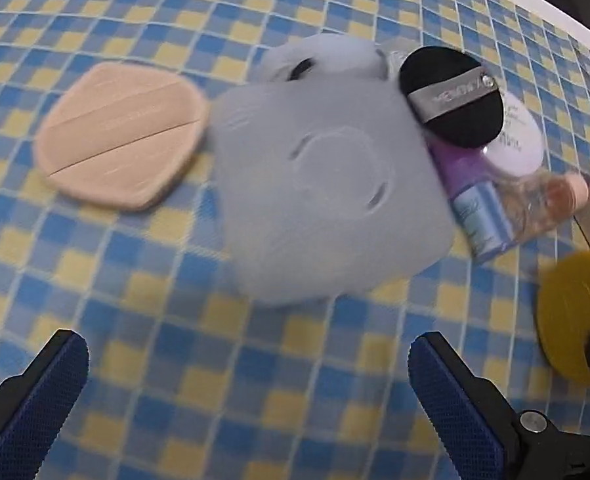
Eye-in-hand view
Q1. Distance of the point at (295, 320) from the lens?
(A) 14.3 cm
(B) 21.3 cm
A1. A

Q2. Less than 30 cm between the lens and the point at (512, 338)?
(A) No
(B) Yes
A2. B

Q3. How far into the scene is the point at (31, 207), counting from the camera?
(A) 13.6 cm
(B) 28.3 cm
A3. A

Q4. Find the real distance, not the image one, between the point at (191, 410) and the point at (102, 398).
(A) 11.5 cm
(B) 6.1 cm
(C) 3.2 cm
A4. C

Q5. So how far away from us is the point at (158, 320) in this picture?
(A) 13.4 cm
(B) 53.8 cm
(C) 26.8 cm
A5. A

Q6. The point at (191, 410) is how far from the camera?
(A) 1.3 cm
(B) 6.0 cm
(C) 12.7 cm
(D) 2.8 cm
A6. C

Q7. Compute the depth of the point at (102, 398) in camera coordinates.
(A) 12.1 cm
(B) 7.5 cm
(C) 4.6 cm
(D) 19.6 cm
A7. A

